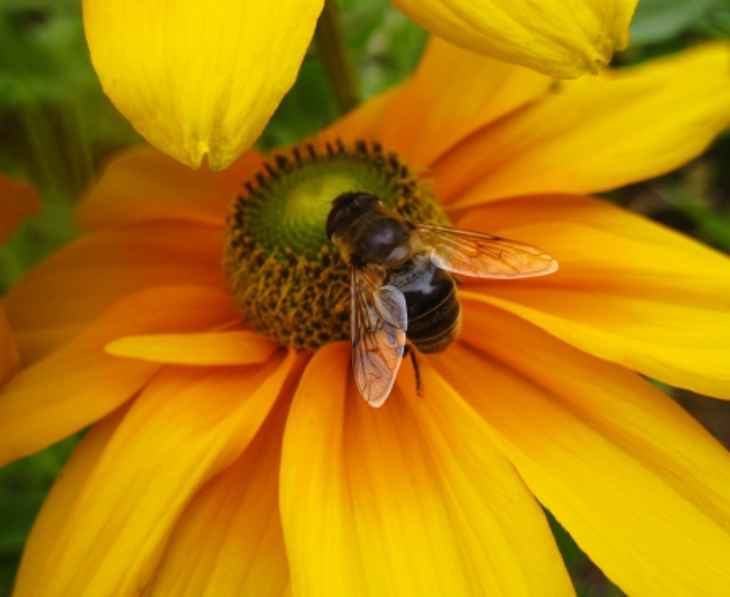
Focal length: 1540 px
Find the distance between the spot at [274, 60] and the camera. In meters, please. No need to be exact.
It's roughly 0.09 meters from the lens.
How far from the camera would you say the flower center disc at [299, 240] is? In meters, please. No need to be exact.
The camera is 0.13 meters from the flower center disc at [299, 240].
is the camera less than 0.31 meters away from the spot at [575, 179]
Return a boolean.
true
